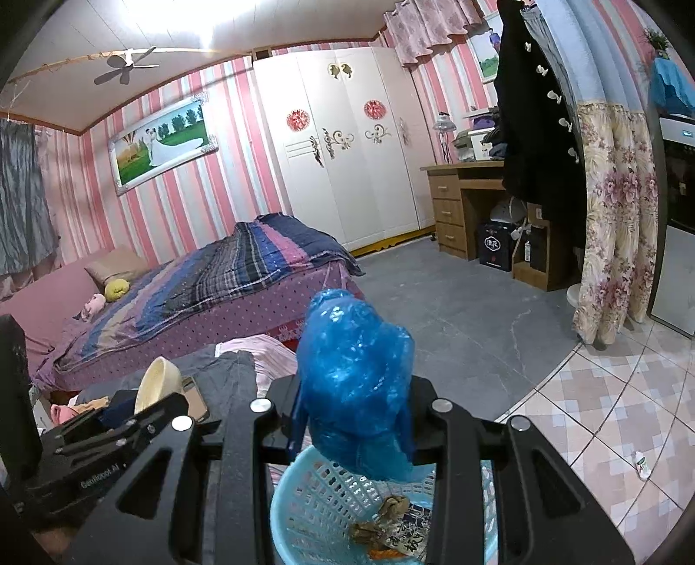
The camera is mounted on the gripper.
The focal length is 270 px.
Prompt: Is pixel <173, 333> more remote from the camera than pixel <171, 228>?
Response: no

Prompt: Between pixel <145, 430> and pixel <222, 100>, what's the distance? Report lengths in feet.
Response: A string stretched from pixel <145, 430> to pixel <222, 100> would measure 10.5ft.

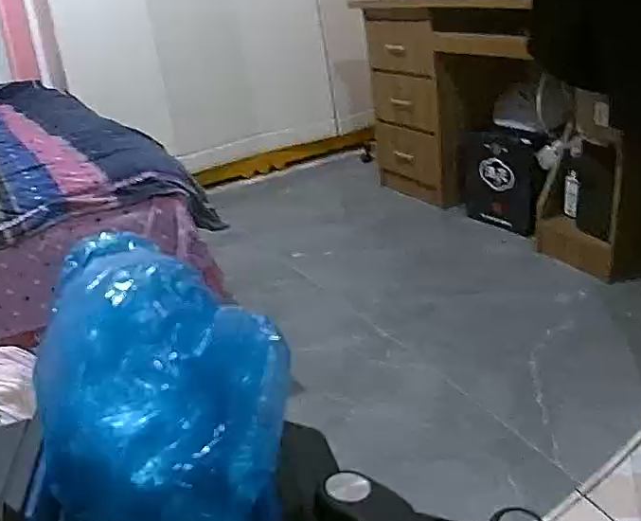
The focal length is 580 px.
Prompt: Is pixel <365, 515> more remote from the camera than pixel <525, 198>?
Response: no

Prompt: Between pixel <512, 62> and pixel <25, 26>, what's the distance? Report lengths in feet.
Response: A string stretched from pixel <512, 62> to pixel <25, 26> would measure 7.2ft.

